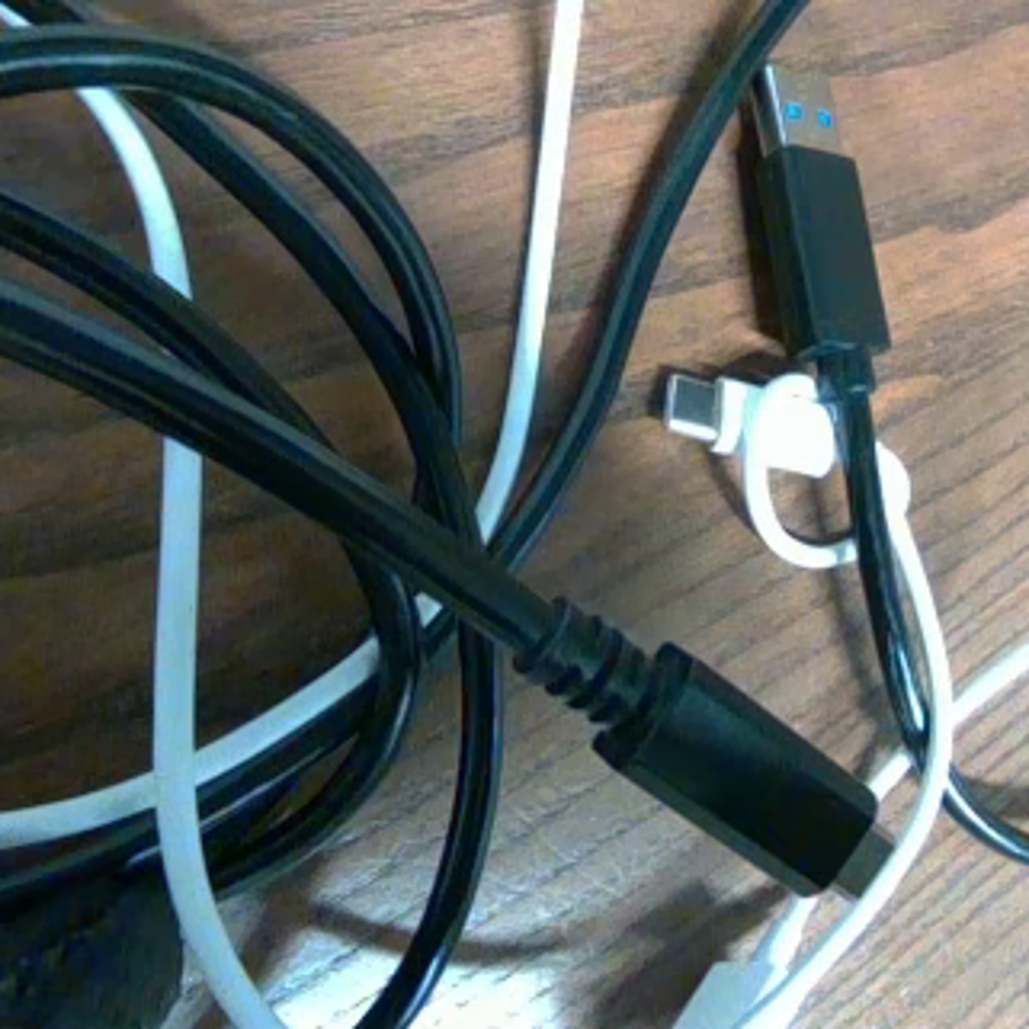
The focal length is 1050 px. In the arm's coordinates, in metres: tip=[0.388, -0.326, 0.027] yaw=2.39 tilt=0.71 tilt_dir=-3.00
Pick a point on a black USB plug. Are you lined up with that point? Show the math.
Black USB plug: at (809, 181)
Spot straight below the gripper: (479, 881)
Offset right in the image: about 0.041 m
Offset up in the image: about 0.091 m
Image right, in the arm's axes = (cos(yaw), sin(yaw)) = (cos(2.39), sin(2.39)) = (-0.731, 0.683)
Image up, in the arm's axes = (-sin(yaw), cos(yaw)) = (-0.683, -0.731)
Move = offset right * image right + offset up * image up = 0.041 * (-0.731, 0.683) + 0.091 * (-0.683, -0.731) = (-0.092, -0.039) m
Target = tip + move = (0.388, -0.326) + (-0.092, -0.039) = (0.296, -0.365) m
Length of the move = sqrt((-0.092)^2 + (-0.039)^2) = 0.100 m
Lined up (within 0.02 m)? 0.100 >= 0.02, so no
